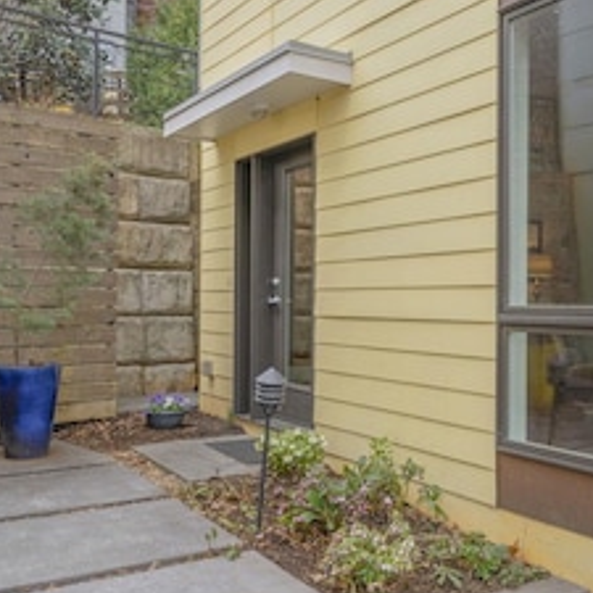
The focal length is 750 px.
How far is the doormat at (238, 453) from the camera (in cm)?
522.5
